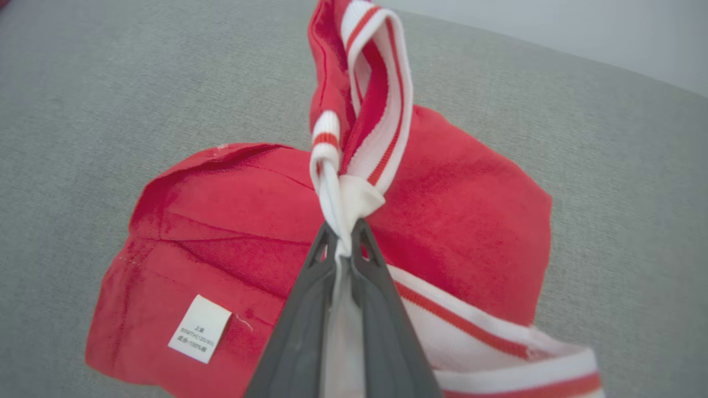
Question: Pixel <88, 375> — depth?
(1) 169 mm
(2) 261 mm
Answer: 1

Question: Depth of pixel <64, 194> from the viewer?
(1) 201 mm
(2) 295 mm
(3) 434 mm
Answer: 1

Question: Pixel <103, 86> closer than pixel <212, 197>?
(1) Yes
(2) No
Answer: 2

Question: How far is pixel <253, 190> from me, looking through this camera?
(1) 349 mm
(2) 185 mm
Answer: 2

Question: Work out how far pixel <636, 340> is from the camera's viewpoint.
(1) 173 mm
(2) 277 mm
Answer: 1

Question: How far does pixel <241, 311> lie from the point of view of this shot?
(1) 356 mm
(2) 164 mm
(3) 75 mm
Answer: 2

